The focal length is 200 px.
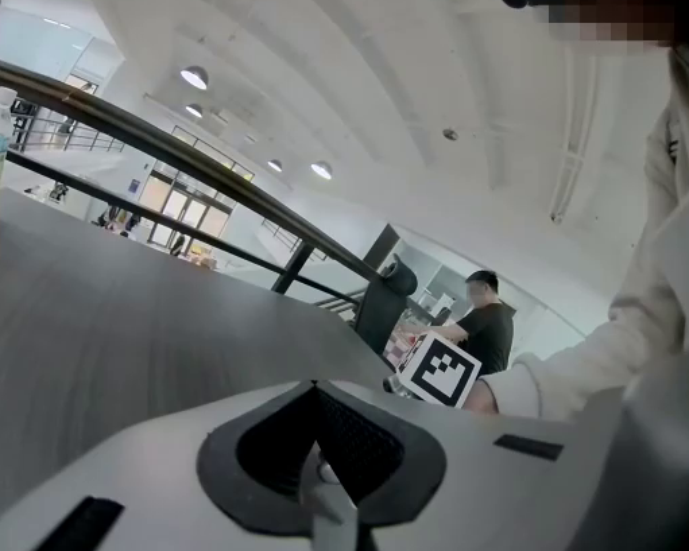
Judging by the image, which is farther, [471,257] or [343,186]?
[343,186]

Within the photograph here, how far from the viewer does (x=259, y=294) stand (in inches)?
20.66

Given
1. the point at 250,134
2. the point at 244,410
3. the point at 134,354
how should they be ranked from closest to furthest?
the point at 244,410
the point at 134,354
the point at 250,134

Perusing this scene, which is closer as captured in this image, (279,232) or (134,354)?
(134,354)

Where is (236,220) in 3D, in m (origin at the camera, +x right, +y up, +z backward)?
(-3.529, 1.869, -5.962)

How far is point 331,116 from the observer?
3.522m

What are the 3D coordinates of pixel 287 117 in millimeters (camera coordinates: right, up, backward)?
(-1259, 3889, -4071)

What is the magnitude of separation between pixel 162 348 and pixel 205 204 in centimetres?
708.2

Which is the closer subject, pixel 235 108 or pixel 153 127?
pixel 153 127

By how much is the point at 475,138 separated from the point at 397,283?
2877 mm

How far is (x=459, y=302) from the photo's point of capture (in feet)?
13.422

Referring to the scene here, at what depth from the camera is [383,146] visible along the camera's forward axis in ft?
12.257

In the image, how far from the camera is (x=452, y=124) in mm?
2423

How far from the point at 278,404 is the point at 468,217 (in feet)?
12.185

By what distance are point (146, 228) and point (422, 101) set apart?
7.655 m

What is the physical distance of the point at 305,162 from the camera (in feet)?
19.042

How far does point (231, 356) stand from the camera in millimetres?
262

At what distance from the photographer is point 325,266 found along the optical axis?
293.0 cm

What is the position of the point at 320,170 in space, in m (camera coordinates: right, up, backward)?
(-0.453, 2.168, -3.855)

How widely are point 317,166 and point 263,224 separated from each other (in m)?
3.488

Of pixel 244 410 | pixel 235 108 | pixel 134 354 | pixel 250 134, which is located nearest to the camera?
pixel 244 410

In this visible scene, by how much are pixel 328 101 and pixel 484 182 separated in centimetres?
316.6

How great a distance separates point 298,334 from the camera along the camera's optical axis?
46.6 cm
